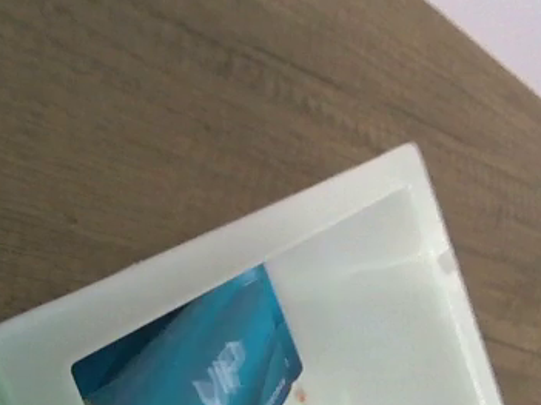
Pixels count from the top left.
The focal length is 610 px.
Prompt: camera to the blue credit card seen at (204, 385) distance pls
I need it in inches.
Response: 6.8 in

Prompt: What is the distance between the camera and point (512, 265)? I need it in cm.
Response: 33.7 cm

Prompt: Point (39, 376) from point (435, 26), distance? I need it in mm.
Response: 294 mm

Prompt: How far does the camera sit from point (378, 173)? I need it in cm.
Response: 15.5 cm

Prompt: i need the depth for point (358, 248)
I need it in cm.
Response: 17.8 cm

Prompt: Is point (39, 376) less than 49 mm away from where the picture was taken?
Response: no

